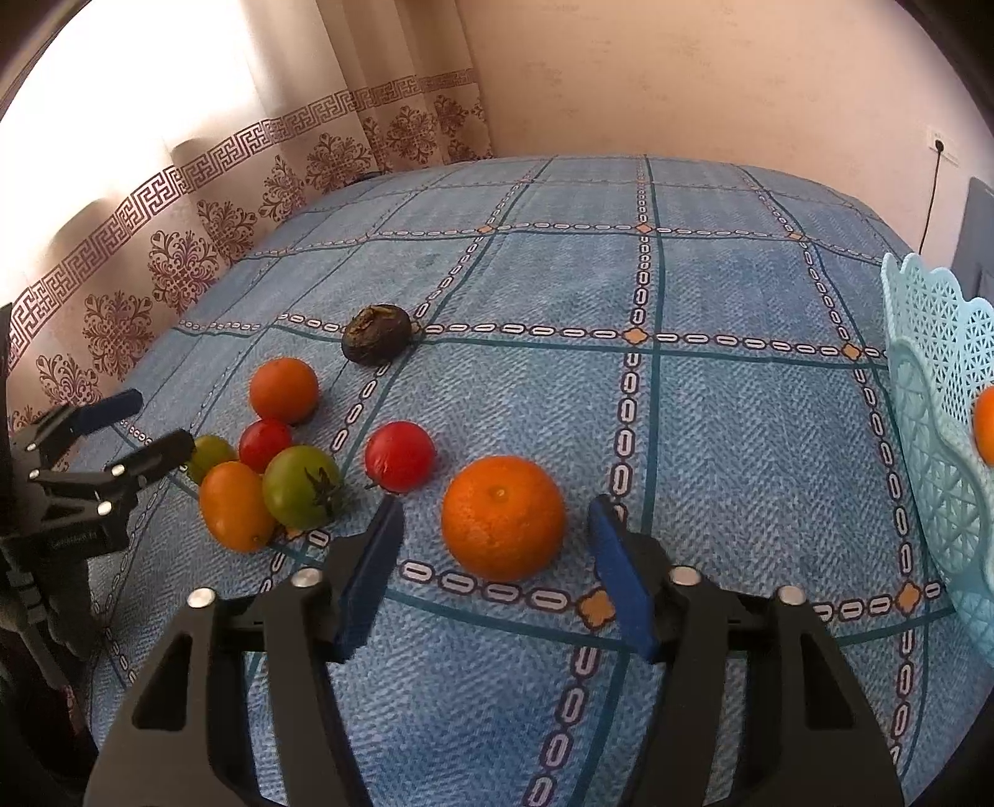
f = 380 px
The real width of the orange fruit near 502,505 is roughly 1.5 in.
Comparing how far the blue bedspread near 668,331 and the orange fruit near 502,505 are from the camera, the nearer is the orange fruit.
